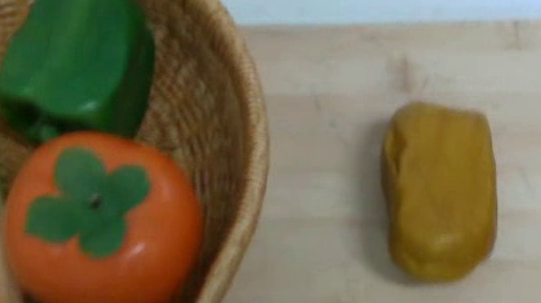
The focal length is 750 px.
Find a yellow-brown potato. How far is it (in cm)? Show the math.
Pixel: (437, 158)
Edges: (435, 105), (442, 280)
Size in the image = sqrt((442 - 435)^2 + (280 - 105)^2) = 175 px
True size: about 8.6 cm
Depth = focal length * true size / size in the image = 750 * 8.6 / 175 = 36.9 cm
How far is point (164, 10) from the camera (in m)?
0.390
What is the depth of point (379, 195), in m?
0.404
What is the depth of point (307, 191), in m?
0.405
